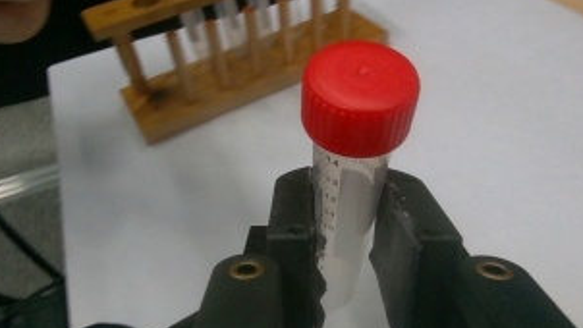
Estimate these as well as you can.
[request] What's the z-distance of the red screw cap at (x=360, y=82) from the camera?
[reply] Around 6 centimetres.
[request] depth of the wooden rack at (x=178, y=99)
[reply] I'd estimate 34 centimetres.
